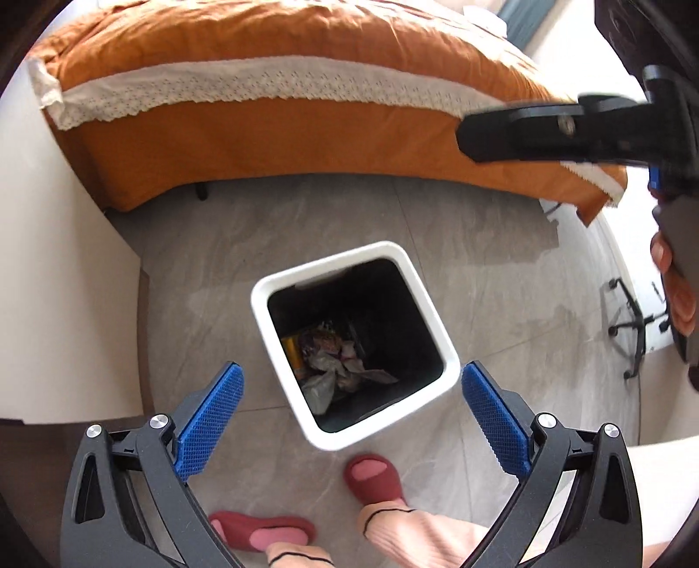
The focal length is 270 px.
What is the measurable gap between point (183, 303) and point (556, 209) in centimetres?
169.3

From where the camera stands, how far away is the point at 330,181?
746 mm

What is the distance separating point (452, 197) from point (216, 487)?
1090 millimetres

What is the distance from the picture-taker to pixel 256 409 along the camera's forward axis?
504 mm

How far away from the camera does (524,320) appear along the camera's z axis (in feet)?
2.477

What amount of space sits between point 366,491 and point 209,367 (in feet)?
1.389

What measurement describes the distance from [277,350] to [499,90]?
61.1 centimetres

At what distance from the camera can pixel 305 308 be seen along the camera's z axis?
41.8 cm

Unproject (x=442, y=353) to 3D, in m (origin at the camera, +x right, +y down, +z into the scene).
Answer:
(0.117, 0.078, 0.322)

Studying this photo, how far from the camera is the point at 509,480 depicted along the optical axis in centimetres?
55.8

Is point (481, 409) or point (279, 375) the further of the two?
point (279, 375)

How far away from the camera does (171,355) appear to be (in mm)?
487

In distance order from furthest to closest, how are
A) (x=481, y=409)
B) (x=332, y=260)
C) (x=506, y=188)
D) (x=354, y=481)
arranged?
1. (x=506, y=188)
2. (x=354, y=481)
3. (x=332, y=260)
4. (x=481, y=409)

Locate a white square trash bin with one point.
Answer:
[430, 306]

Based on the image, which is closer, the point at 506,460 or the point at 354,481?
the point at 506,460

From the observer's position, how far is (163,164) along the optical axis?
405 mm

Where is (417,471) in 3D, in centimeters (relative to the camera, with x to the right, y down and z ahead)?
(16.2, 43.0, 52.7)

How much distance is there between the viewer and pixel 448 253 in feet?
2.496
